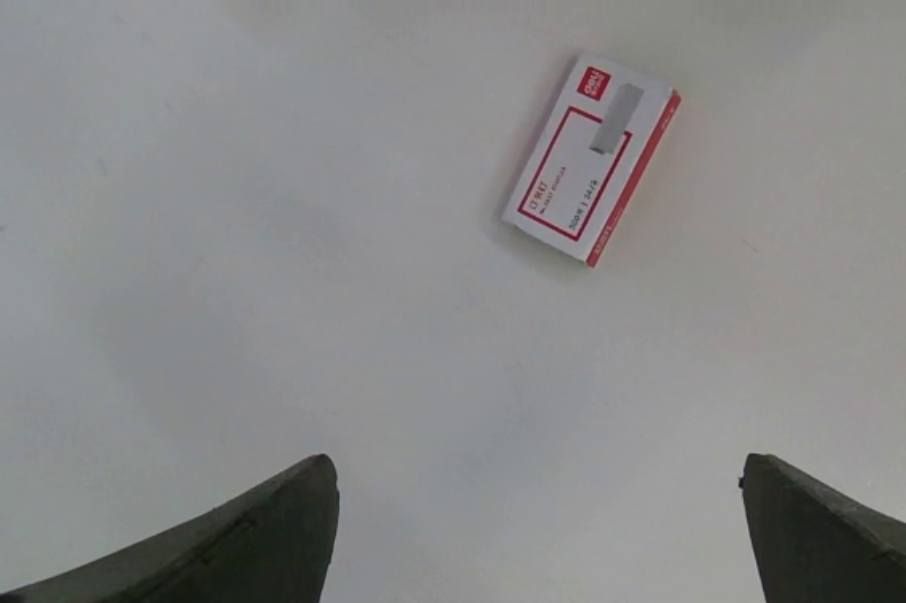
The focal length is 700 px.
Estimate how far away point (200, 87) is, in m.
0.308
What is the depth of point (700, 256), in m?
0.253
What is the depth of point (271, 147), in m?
0.300
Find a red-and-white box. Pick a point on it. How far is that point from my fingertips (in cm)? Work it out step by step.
Where the fingertips would meet: at (539, 472), depth ≈ 14.9 cm
Red-and-white box: at (617, 105), depth ≈ 25.0 cm
Ahead = object depth - fingertip depth = 25.0 - 14.9 = 10.1 cm
Right of the fingertips ≈ 2.6 cm
Down from the fingertips ≈ -12.1 cm
Total distance = √(ahead² + right² + down²) = √(10.1² + 2.6² + (-12.1)²) = 16.0 cm
